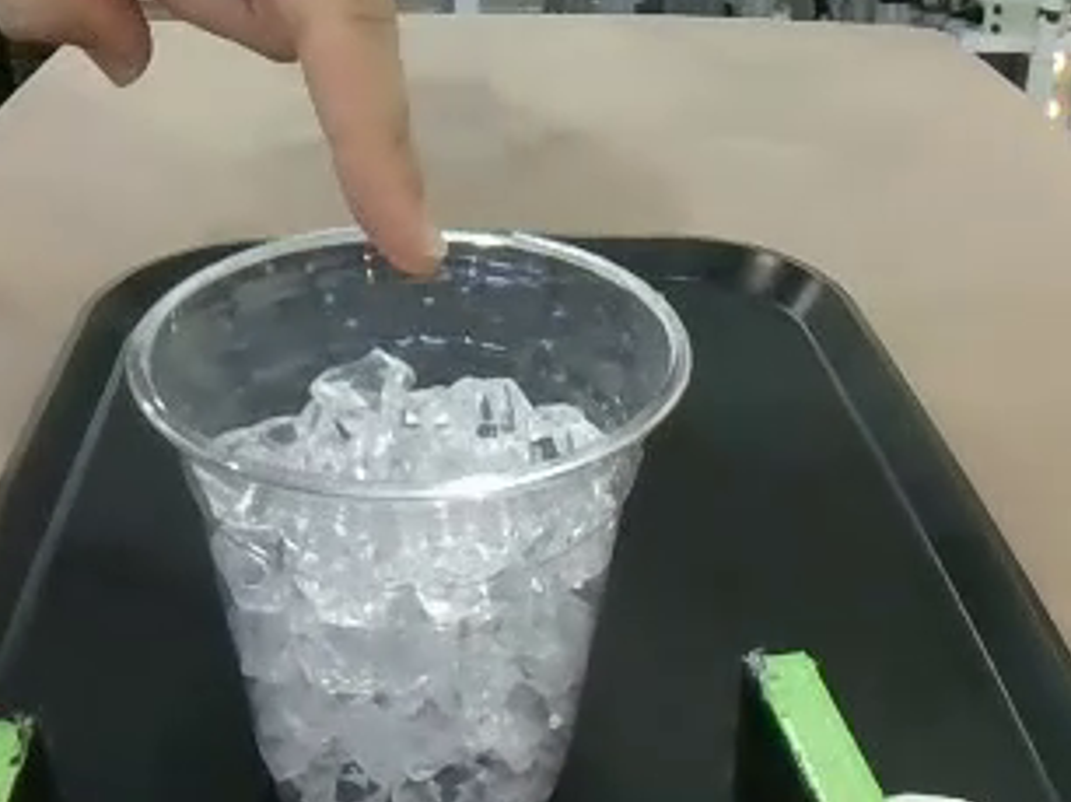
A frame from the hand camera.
> Estimate the physical length of the iced cup from the picture. (in centimetres) Digits only.
10.5
> What would you say the width of the iced cup is (centimetres)? Digits only.
7.4
